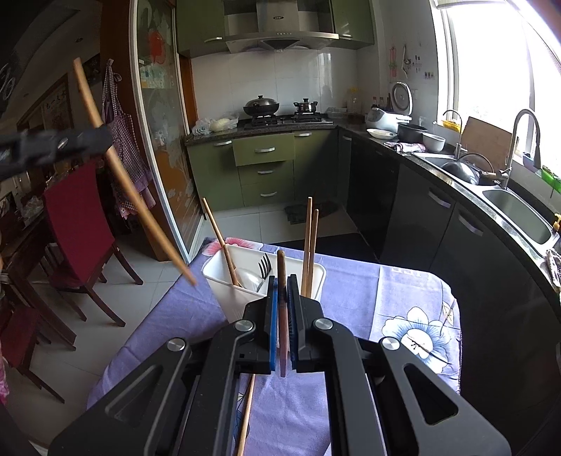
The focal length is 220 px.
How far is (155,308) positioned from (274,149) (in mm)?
1468

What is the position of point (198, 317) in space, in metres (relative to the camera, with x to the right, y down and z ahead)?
(-0.155, 0.166, 0.375)

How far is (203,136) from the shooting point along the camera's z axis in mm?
1627

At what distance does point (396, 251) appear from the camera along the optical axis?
1084mm

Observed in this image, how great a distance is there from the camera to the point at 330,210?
196.4 cm

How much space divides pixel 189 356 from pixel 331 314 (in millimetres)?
341

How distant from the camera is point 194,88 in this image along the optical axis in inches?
67.82

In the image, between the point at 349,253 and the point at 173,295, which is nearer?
the point at 173,295

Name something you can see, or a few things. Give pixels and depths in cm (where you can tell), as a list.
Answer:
- purple floral cloth (396, 295): 37.5 cm
- double sink (519, 207)
- red chair (77, 218)
- fork (264, 264): 27.1 cm
- darker brown chopstick (281, 267)
- white utensil holder (221, 281)

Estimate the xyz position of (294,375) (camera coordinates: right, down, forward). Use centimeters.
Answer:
(2.4, 22.0, 27.7)

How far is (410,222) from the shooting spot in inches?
35.86

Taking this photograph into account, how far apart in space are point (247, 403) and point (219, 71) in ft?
7.847

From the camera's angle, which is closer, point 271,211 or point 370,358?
point 370,358

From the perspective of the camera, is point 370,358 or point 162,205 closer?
point 370,358

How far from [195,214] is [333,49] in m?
2.206

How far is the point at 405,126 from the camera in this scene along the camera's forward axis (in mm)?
1043

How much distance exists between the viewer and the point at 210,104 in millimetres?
1841

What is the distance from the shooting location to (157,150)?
1155 millimetres
